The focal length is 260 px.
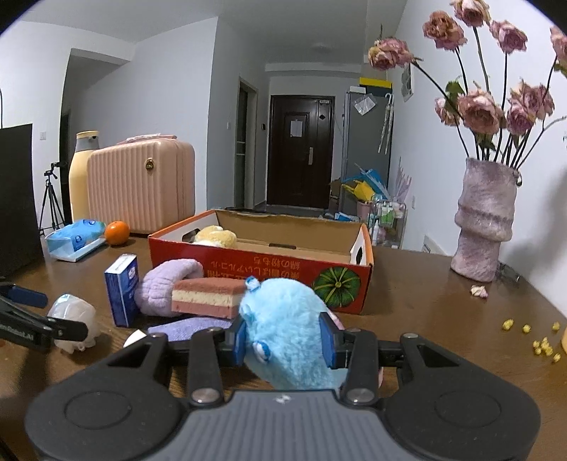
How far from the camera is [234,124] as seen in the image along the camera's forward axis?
10.486 feet

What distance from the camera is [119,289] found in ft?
0.820

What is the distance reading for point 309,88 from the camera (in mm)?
4020

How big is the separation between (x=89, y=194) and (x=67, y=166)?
4.031 m

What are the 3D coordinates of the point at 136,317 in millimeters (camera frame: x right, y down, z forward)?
(-185, 77, 289)

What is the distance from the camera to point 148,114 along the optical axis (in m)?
2.566

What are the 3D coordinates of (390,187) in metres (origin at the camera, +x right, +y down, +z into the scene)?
(1.130, -0.731, 2.592)

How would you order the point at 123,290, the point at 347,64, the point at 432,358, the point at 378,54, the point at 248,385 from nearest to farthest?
1. the point at 432,358
2. the point at 248,385
3. the point at 123,290
4. the point at 378,54
5. the point at 347,64

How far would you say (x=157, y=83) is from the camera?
2.404m

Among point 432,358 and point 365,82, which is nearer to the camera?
point 432,358

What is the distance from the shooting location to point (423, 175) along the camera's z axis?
1485 mm

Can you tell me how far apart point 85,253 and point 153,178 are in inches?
8.95

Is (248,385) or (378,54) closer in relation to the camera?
(248,385)

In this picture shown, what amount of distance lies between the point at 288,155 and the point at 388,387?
4.822 m

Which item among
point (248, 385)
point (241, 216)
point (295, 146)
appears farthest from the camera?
point (295, 146)

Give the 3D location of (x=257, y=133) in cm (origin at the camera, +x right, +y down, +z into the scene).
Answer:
(-44.2, -204.5, 405.2)

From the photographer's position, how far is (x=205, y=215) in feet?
1.726

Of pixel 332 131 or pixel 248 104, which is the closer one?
pixel 248 104

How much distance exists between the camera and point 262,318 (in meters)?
0.124

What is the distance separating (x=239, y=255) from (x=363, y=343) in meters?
0.264

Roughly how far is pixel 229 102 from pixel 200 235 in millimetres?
3131

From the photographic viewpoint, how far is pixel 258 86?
3.692 metres

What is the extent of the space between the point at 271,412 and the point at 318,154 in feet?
15.947
